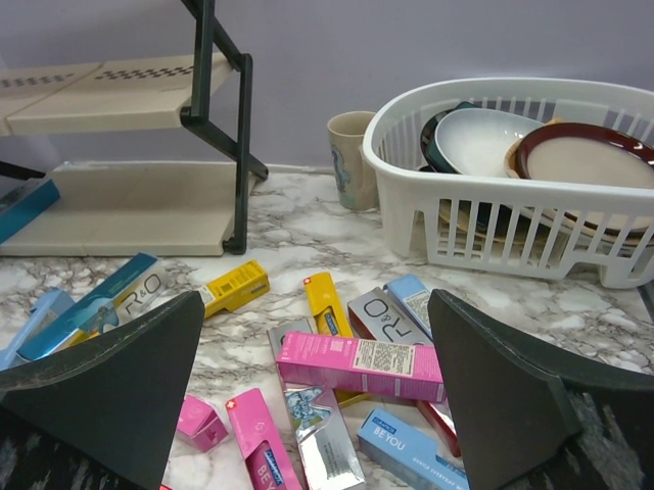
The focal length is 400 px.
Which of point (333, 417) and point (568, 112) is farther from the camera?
point (568, 112)

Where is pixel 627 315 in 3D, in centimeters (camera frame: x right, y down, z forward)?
(35.2, 8.1, 46.8)

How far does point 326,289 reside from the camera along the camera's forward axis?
19.45 inches

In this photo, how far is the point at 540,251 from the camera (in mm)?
482

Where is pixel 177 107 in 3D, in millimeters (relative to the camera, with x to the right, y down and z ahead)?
(-180, -165, 472)

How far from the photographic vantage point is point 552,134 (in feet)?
1.825

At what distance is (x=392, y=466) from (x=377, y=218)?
38.9 centimetres

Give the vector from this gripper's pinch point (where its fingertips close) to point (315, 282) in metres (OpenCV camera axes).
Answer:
(-0.012, 0.024, 0.357)

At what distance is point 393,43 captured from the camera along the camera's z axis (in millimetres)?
648

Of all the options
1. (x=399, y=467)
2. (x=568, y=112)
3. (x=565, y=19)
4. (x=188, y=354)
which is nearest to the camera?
(x=188, y=354)

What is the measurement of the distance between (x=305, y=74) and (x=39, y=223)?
1.752 feet

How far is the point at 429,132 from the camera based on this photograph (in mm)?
596

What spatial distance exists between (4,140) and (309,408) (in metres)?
0.891

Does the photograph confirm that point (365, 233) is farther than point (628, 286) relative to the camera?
Yes

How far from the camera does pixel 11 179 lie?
823 mm

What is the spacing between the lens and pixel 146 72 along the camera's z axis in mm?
621

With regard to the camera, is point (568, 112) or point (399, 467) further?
point (568, 112)

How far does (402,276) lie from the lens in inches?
19.93

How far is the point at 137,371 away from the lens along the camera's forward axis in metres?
0.100

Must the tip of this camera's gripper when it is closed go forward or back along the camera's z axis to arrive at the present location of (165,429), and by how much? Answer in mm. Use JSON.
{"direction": "back", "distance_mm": 34}

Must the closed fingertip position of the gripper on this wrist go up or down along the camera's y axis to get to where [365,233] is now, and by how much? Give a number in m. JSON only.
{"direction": "up", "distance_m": 0.042}

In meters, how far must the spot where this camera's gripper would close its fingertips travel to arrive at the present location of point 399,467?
0.266

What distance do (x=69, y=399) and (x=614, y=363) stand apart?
1.661 ft

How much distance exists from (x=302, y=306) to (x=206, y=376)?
0.144 meters

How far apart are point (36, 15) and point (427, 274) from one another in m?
0.820

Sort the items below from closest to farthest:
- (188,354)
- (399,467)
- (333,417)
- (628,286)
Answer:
(188,354) < (399,467) < (333,417) < (628,286)

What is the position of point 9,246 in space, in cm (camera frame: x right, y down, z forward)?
(-52.5, -0.1, 65.1)
